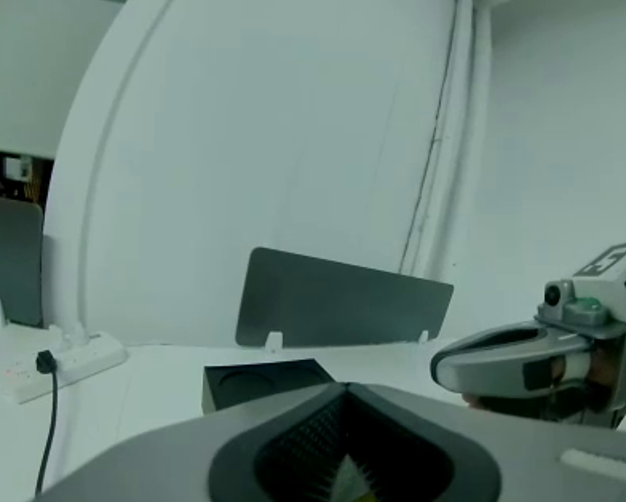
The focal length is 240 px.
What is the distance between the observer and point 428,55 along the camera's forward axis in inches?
31.70

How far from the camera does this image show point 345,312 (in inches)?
25.54

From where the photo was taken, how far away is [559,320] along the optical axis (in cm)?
12.9

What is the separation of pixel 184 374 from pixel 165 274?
24.2 centimetres

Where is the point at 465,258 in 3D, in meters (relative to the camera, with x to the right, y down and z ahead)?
(0.671, 0.026, 0.937)

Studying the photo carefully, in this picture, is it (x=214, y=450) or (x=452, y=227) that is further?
(x=452, y=227)

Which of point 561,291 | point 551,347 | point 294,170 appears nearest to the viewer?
point 551,347

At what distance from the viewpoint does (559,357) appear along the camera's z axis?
9.5cm

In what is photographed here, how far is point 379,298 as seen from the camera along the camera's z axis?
0.692 m

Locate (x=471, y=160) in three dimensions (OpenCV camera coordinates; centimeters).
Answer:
(70.2, -42.0, 91.4)

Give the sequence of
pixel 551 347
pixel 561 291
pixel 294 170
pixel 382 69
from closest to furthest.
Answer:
pixel 551 347
pixel 561 291
pixel 294 170
pixel 382 69

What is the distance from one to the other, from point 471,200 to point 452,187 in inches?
4.12

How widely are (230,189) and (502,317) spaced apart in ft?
3.532

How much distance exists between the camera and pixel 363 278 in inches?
25.59

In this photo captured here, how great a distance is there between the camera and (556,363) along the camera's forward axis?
96mm

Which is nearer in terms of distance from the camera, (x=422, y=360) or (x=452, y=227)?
(x=422, y=360)

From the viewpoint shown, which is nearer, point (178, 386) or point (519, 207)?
point (178, 386)

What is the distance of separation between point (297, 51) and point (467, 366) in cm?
80.3

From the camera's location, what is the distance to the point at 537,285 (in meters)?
0.700

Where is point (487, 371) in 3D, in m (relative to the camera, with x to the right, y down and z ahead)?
(0.109, 0.076, 0.117)

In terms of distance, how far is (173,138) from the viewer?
0.499 meters

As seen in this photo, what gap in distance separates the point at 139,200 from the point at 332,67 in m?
0.639

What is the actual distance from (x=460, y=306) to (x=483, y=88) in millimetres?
1091
